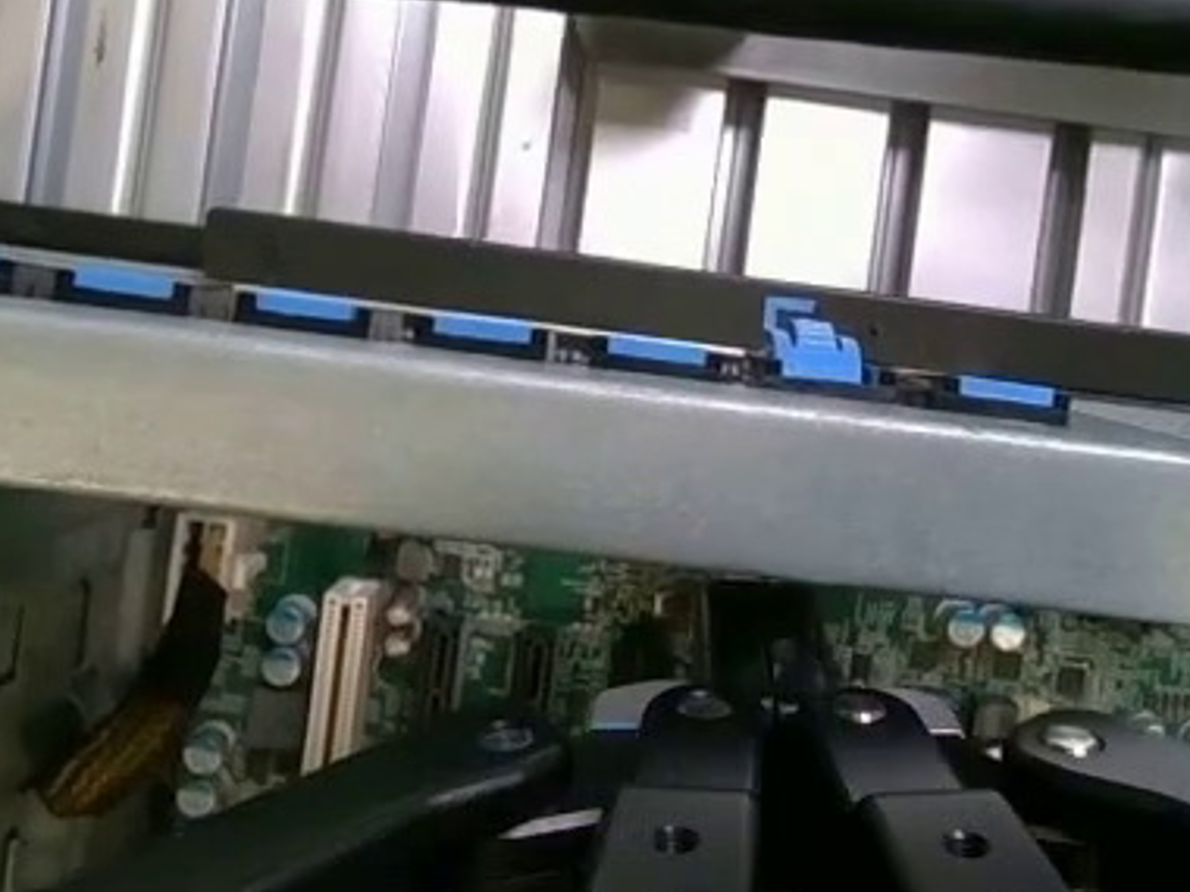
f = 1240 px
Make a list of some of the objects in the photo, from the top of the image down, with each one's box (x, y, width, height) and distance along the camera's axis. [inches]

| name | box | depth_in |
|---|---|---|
| blue plastic clip | [69, 263, 113, 41] | 5.5 |
| blue plastic clip | [247, 288, 116, 38] | 5.5 |
| blue plastic clip | [764, 297, 103, 91] | 6.0 |
| blue plastic clip | [429, 313, 107, 34] | 5.6 |
| blue plastic clip | [604, 335, 107, 34] | 5.6 |
| blue plastic clip | [952, 376, 113, 37] | 5.6 |

